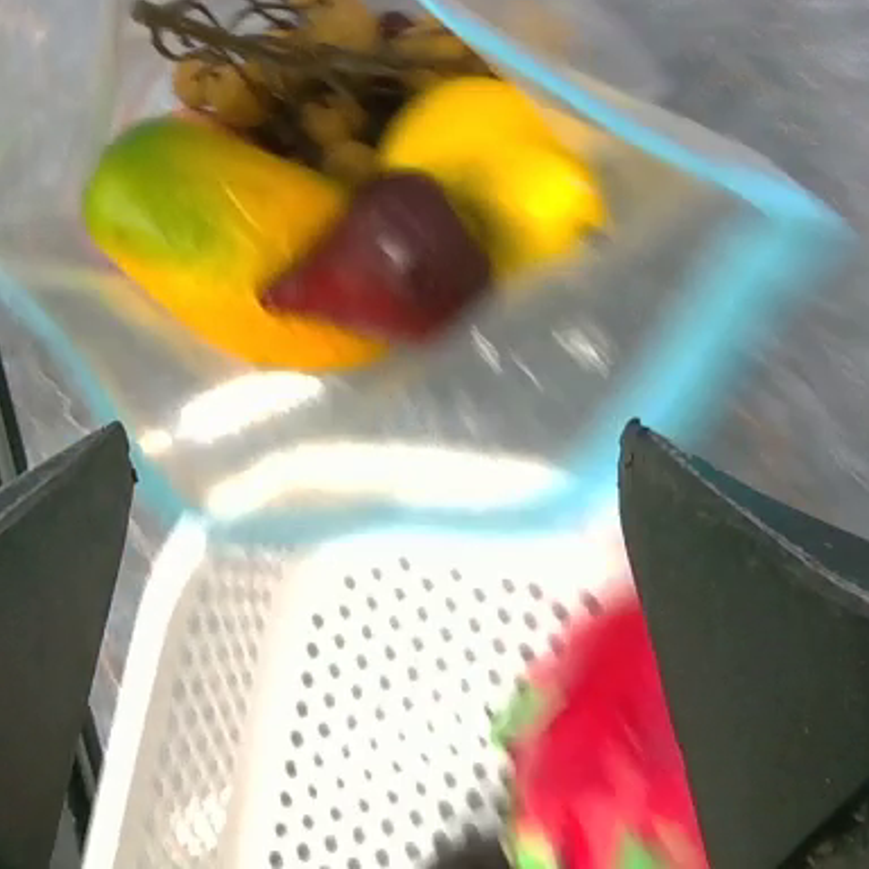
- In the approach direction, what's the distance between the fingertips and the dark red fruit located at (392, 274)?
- 8.3 centimeters
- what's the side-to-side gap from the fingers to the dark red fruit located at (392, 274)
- right by 0.4 centimeters
